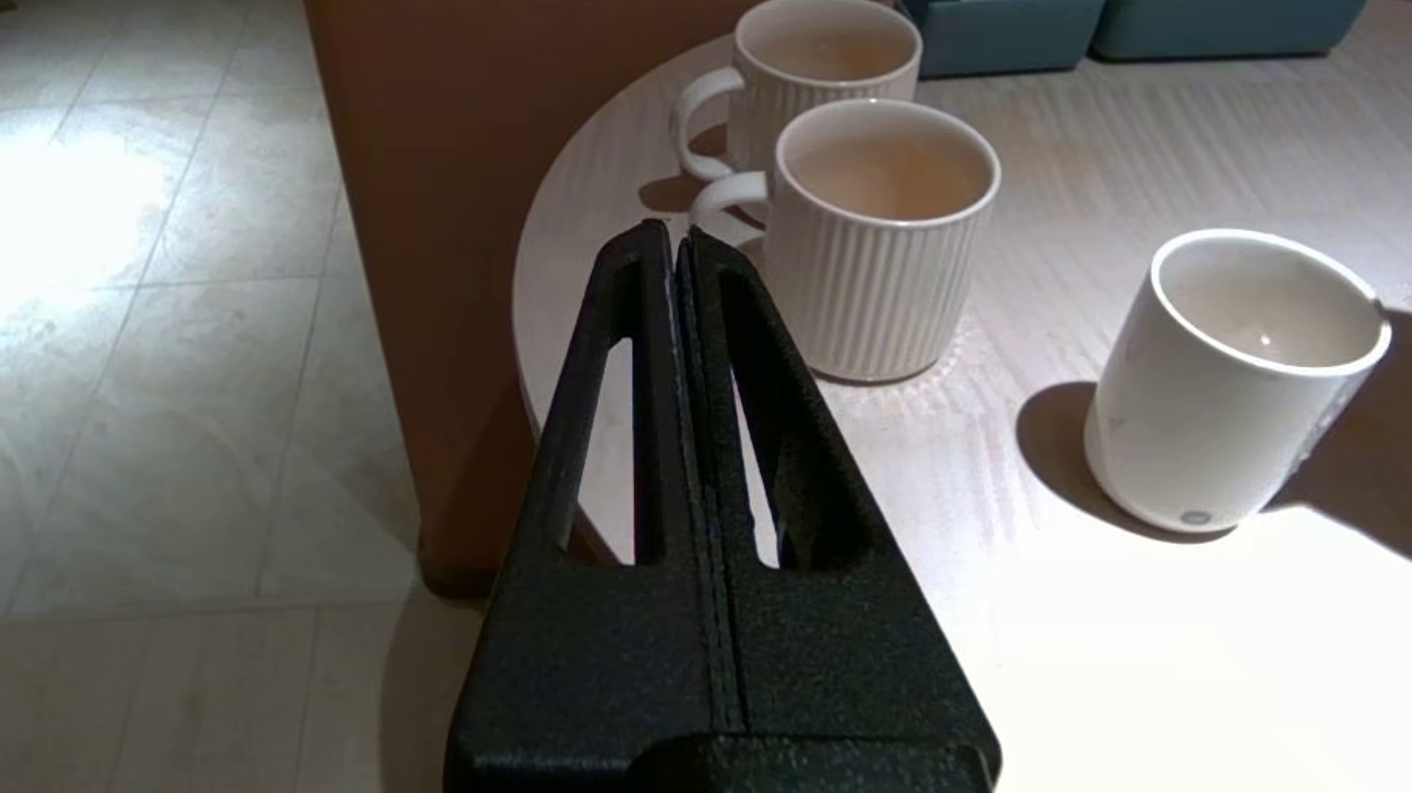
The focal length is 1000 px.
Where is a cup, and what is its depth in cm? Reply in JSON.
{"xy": [1234, 378], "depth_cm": 32.8}
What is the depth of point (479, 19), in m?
0.725
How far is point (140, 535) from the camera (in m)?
1.218
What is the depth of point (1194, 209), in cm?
54.5
